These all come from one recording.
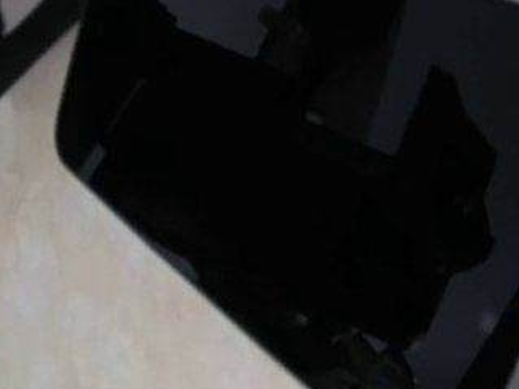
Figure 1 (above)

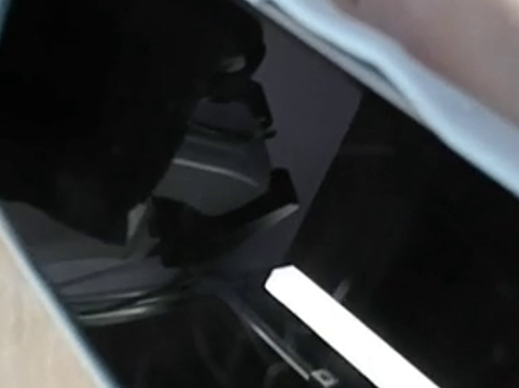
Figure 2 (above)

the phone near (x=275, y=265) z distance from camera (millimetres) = 120
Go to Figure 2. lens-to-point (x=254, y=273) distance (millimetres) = 124
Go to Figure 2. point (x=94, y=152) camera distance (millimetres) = 160
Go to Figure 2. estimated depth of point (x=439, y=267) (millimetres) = 98
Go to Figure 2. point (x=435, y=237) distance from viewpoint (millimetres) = 99
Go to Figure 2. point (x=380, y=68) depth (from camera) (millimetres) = 103
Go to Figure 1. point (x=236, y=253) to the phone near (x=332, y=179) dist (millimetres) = 28
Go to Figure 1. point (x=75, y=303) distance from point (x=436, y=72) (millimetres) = 134
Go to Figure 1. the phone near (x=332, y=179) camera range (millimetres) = 138
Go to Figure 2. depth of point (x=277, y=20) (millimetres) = 117
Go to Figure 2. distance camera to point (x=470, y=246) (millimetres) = 95
